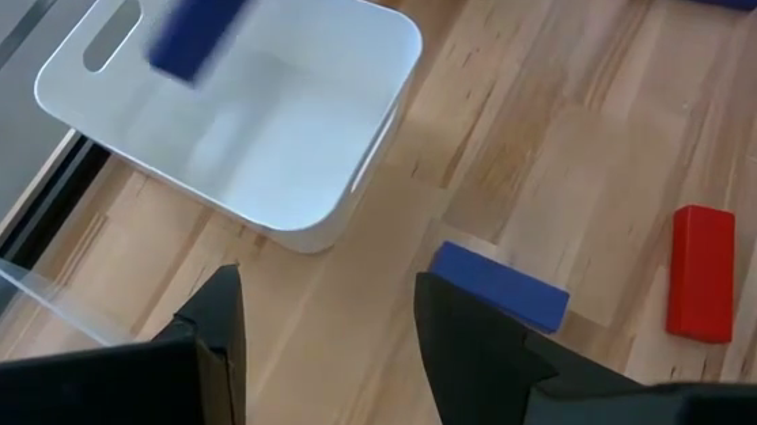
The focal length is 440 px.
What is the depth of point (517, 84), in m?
0.309
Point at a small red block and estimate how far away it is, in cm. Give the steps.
Location: (701, 254)
Edge pixels: (698, 340), (708, 207)
Apparent span = √((708 - 698)² + (340 - 207)²) = 133 px
Real span ≈ 7.7 cm
Depth = focal length · real span / apparent span = 440 · 7.7 / 133 = 25.5 cm
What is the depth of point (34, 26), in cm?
151.6
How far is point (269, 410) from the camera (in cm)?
25.8
